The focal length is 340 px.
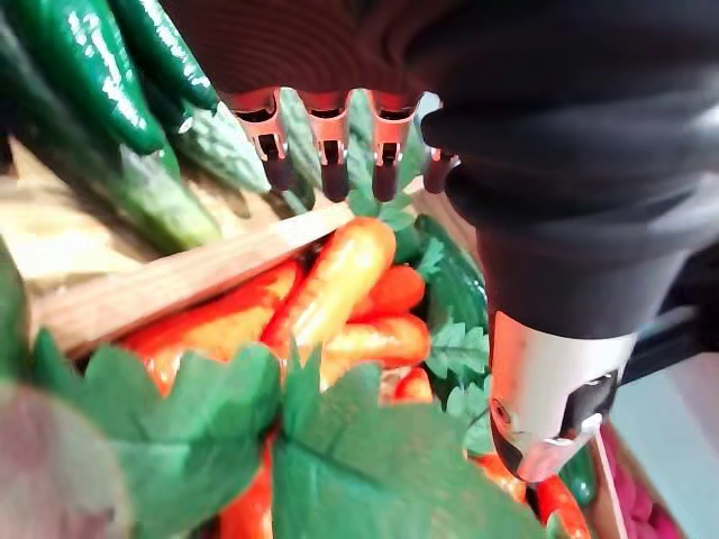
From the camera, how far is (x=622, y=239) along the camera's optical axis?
5.5 cm

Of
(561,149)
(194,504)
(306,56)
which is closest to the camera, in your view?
(561,149)

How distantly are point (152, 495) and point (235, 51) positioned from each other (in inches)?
4.49

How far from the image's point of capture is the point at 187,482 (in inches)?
3.80

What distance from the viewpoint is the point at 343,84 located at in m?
0.079

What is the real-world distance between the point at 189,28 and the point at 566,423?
4.90 inches

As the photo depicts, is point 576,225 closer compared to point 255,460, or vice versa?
point 576,225

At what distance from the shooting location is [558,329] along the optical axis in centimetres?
7.1

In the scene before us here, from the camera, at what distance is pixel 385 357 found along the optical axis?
25.5cm

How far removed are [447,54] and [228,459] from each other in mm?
116

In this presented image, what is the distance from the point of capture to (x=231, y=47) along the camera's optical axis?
0.073m

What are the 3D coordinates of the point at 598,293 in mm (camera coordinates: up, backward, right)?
(-3, -63, 42)

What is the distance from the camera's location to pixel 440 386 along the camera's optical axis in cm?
30.1

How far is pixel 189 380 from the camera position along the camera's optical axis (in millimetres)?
106

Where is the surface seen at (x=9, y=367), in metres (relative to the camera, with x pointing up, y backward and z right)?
(-0.023, -0.086, -0.092)

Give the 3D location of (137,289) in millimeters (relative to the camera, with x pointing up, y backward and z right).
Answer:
(-4, -134, -91)

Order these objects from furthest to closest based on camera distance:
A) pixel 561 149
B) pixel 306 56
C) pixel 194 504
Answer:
1. pixel 194 504
2. pixel 306 56
3. pixel 561 149

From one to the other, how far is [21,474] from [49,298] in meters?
0.063

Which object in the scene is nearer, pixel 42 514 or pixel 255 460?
pixel 42 514

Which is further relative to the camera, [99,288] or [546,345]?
[99,288]

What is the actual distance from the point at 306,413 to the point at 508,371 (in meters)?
0.061

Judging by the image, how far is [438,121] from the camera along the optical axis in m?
0.062
